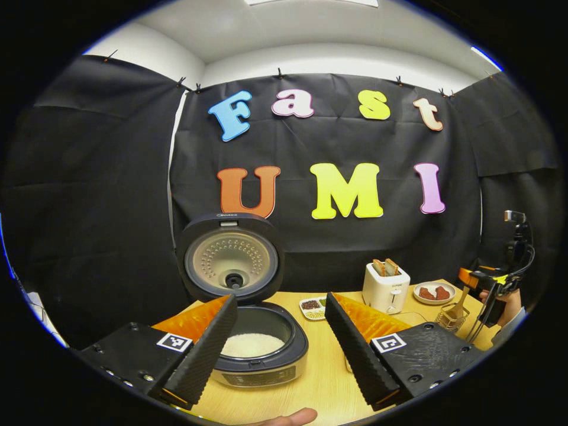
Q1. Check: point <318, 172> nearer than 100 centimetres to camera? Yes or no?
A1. yes

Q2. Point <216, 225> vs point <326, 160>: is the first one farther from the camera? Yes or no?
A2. no

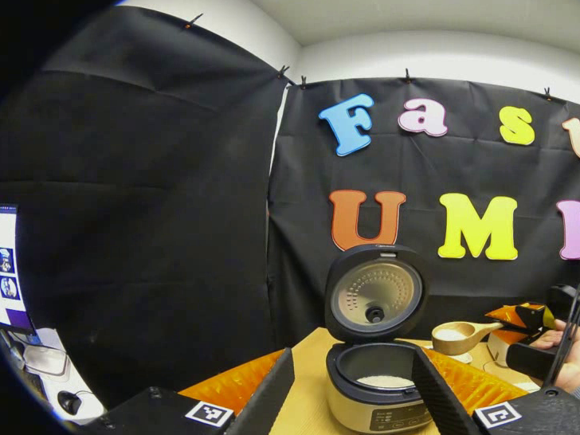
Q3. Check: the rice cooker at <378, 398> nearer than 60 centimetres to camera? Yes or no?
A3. yes

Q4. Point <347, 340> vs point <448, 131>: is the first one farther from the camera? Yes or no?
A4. no

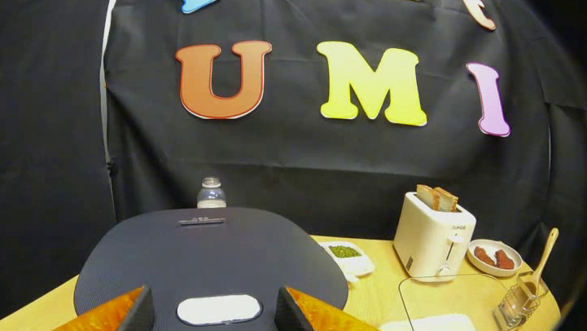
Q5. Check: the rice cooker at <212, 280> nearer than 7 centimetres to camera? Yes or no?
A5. no

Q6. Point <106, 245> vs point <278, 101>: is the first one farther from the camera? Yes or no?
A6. no

